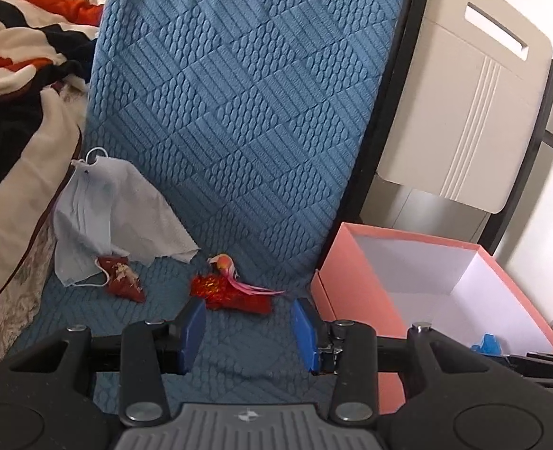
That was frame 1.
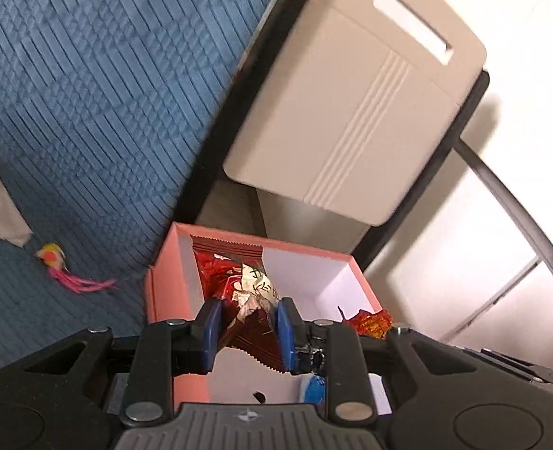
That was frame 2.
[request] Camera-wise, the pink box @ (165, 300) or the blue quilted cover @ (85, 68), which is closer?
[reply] The blue quilted cover
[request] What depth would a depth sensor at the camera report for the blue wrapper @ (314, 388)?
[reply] 44.0 cm
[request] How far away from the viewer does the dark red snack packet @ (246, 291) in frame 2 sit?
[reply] 15.4 cm
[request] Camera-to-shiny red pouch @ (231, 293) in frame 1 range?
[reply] 45.2 cm
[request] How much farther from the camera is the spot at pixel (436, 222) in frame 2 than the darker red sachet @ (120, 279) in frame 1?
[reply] 25.0 cm
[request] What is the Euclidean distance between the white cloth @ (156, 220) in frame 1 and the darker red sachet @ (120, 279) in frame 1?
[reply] 10.9 cm
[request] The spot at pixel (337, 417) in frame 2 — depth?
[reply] 5.9 cm
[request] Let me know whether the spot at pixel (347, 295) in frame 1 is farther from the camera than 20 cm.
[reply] Yes
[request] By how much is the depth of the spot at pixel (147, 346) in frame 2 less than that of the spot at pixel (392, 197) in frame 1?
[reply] 118.2 cm
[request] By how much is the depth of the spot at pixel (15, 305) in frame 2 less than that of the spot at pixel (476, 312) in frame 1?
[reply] 22.9 cm
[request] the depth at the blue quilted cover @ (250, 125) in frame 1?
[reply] 42.9 cm
